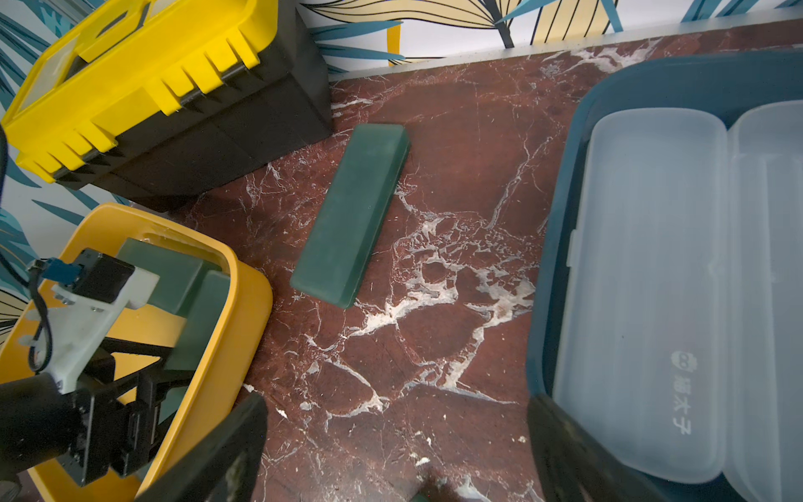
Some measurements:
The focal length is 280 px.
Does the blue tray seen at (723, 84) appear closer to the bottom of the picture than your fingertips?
no

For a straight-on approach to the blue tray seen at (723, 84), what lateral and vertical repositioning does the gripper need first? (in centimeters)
21.2cm right, then 9.4cm up

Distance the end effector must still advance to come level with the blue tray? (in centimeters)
14.6cm

